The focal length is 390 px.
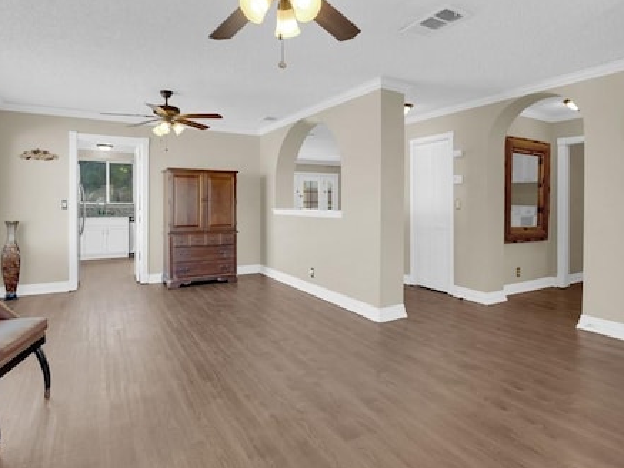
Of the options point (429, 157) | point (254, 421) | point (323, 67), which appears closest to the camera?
point (254, 421)

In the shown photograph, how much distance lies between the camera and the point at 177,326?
3.88 m

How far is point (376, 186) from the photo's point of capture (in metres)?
4.00

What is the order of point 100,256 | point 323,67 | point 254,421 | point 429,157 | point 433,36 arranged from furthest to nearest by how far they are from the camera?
point 100,256, point 429,157, point 323,67, point 433,36, point 254,421

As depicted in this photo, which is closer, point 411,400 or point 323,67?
point 411,400

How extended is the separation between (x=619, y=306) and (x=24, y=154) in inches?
268

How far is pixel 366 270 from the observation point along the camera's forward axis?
423 centimetres

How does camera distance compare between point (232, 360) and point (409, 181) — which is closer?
point (232, 360)

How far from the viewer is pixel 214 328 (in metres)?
3.80

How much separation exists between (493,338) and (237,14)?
330 cm

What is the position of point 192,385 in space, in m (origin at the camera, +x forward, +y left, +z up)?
(2.64, 0.80, -1.00)

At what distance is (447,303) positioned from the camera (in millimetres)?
4748

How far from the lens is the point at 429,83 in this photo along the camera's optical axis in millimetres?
3973

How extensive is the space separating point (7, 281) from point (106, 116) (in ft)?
8.07

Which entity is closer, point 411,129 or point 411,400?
point 411,400

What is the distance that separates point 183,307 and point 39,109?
3272mm

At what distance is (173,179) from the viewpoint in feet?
17.9

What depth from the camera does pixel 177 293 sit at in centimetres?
525

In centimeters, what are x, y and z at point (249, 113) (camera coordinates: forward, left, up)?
(527, 88, 169)

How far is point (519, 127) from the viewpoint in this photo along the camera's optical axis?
16.8 ft

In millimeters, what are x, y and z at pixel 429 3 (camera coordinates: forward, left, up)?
(2334, -730, 1445)

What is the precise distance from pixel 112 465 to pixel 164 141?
4.88m

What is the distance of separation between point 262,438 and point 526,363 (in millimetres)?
2116
